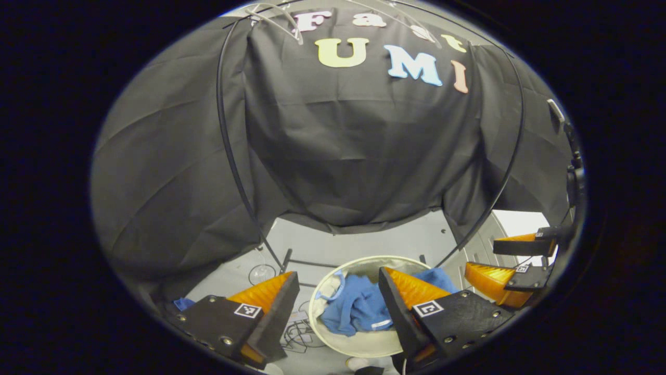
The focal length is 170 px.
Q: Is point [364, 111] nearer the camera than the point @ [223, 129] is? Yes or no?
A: No.
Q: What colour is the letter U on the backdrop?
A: Pale yellow
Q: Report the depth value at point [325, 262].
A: Somewhere near 102.9 centimeters.
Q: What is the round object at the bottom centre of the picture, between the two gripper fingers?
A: A basket or tub holding cloth
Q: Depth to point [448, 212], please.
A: It's 104.4 centimeters away.
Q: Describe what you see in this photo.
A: A wide fisheye view shows a pair of gripper fingers reaching in from the bottom, with a round container of fabric between them. Behind it is a light grey surface and a large dark curtain with colourful letters fixed near the top. More gripper-like parts are visible at the right edge.
